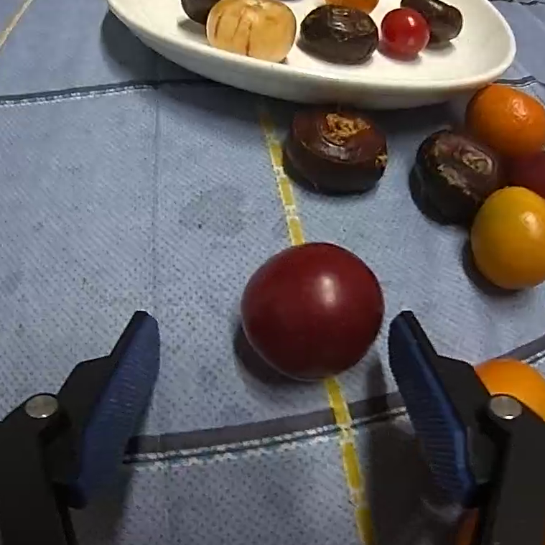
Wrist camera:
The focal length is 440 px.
How far into the scene is the dark red round fruit @ (312, 302), counting from the camera?
(A) 0.406 m
(B) 0.107 m
(C) 0.055 m
(D) 0.209 m
B
How far into the scene is the blue cloth @ (105, 182), counting from the camera?
(A) 0.167 m
(B) 0.251 m
(C) 0.378 m
A
How far should the jaws open to grab the dark red round fruit @ (312, 302)?
(A) 0.037 m
(B) 0.068 m
A
